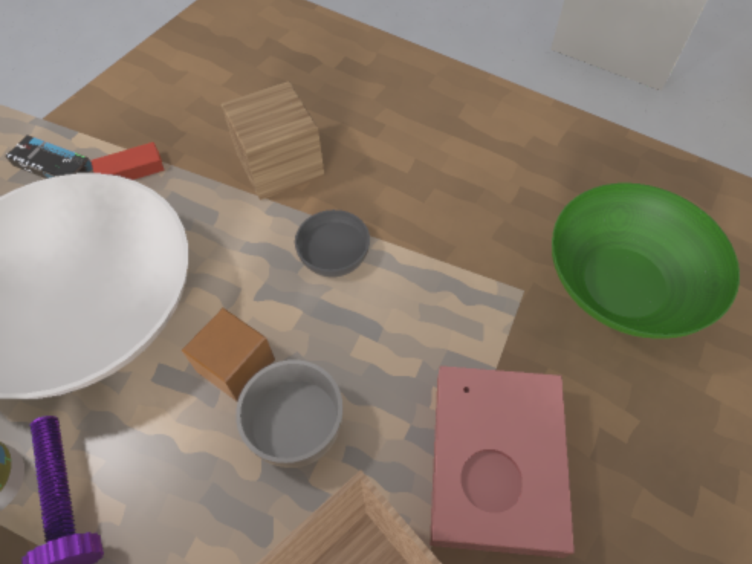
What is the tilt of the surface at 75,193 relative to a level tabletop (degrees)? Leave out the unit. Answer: 63
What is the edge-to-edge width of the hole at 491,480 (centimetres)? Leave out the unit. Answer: 3.6
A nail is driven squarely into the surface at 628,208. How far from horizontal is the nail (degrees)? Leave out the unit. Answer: 39
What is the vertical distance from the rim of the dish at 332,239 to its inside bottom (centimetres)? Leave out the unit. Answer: 1.1
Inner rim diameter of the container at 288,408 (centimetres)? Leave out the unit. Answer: 5.9
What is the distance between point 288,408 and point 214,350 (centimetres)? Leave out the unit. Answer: 6.0
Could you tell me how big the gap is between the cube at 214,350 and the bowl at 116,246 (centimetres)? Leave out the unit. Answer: 1.9
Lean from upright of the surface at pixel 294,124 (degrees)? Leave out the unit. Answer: 89
